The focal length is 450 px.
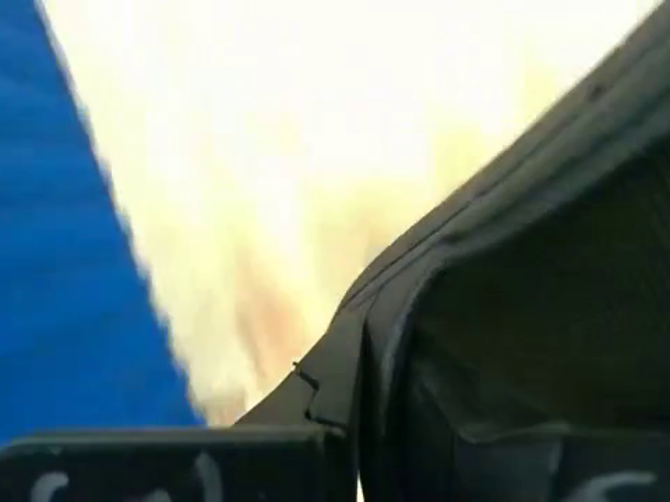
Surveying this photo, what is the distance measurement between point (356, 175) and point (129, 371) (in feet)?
0.510

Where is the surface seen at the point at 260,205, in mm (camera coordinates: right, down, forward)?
(-41, -25, 245)

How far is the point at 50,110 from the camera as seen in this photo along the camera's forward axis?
0.225 metres

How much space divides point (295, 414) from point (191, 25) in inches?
8.97

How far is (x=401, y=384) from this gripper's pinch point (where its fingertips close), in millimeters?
33

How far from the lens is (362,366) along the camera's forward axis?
0.081m

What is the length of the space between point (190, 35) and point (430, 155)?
13.7cm

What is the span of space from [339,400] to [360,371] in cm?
1.4

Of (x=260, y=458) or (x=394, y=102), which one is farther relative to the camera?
(x=394, y=102)

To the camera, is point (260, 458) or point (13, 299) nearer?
point (260, 458)

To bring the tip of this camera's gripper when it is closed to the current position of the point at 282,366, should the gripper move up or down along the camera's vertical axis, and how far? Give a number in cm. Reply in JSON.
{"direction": "down", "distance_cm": 4.8}

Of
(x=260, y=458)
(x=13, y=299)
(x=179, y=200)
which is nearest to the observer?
(x=260, y=458)

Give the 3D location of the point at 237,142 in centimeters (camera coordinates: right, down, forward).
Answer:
(-5.2, -5.7, 23.9)

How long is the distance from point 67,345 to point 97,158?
0.108 meters

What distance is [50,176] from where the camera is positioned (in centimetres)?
21.4

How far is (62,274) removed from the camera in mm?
205

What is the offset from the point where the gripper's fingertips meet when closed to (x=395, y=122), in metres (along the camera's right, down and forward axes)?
(0.022, -0.085, 0.118)

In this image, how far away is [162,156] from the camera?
246mm

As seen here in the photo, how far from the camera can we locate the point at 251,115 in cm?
23.5

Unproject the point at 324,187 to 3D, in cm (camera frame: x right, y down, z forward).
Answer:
(-0.6, -3.3, 23.9)

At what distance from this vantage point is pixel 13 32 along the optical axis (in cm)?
21.2

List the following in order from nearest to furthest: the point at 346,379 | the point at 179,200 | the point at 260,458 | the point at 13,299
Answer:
the point at 260,458 < the point at 346,379 < the point at 13,299 < the point at 179,200

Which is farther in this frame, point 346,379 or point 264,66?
point 264,66

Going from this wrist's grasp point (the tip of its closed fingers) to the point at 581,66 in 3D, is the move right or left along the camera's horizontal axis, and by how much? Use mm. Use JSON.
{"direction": "right", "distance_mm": 107}

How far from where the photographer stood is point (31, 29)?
22.5 cm

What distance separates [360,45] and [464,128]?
65 mm

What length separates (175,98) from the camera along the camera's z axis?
0.782ft
